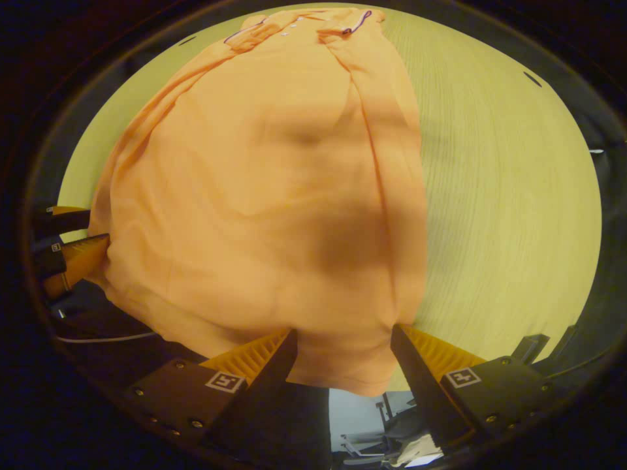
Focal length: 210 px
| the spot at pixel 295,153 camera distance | 12 cm. |
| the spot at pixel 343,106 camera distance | 12 cm. |
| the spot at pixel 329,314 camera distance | 13 cm. |
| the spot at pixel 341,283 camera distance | 12 cm. |
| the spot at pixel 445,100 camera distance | 11 cm. |
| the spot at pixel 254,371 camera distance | 8 cm. |
